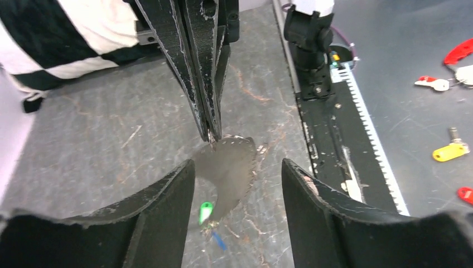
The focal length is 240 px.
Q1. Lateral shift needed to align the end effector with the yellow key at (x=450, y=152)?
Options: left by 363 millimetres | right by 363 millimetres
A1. right by 363 millimetres

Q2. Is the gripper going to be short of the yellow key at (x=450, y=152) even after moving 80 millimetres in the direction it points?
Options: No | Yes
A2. Yes

